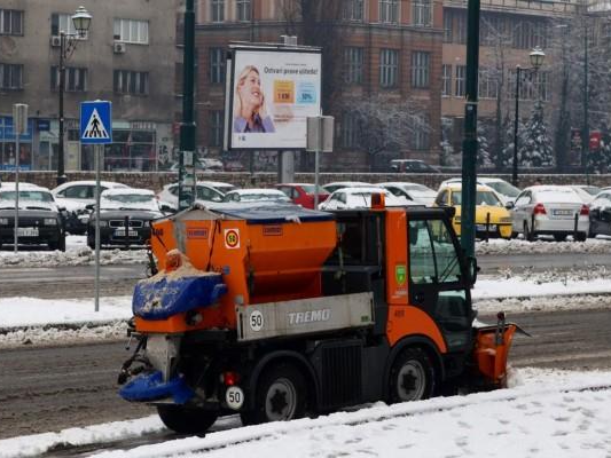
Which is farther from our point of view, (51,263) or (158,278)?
(51,263)

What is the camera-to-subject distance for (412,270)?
1399 cm

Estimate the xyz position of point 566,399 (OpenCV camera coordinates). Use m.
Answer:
(2.30, 1.50, 13.86)

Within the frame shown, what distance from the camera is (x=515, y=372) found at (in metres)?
16.1

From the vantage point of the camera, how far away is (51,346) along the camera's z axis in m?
18.8

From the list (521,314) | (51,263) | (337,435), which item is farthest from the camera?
(51,263)

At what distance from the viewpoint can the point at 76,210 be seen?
42.6m

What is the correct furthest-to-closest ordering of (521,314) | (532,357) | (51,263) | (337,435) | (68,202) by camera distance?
1. (68,202)
2. (51,263)
3. (521,314)
4. (532,357)
5. (337,435)

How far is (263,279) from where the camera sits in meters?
12.7

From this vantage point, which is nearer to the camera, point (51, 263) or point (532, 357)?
point (532, 357)

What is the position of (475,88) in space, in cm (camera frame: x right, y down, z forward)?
(224, -185, 2081)

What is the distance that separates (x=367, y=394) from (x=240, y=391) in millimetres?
1534

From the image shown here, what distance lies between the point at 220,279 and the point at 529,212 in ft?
107

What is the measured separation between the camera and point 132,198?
3777cm

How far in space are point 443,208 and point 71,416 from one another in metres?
3.80

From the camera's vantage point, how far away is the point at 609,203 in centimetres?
4605

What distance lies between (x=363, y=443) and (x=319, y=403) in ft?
4.18

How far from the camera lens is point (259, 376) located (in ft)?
41.2

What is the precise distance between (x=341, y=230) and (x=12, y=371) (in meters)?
4.46

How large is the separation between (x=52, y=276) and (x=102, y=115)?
7285mm

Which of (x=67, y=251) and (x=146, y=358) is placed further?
(x=67, y=251)

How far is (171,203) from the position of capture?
156 feet

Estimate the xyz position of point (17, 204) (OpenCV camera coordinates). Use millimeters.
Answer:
(-6093, -522, 33774)
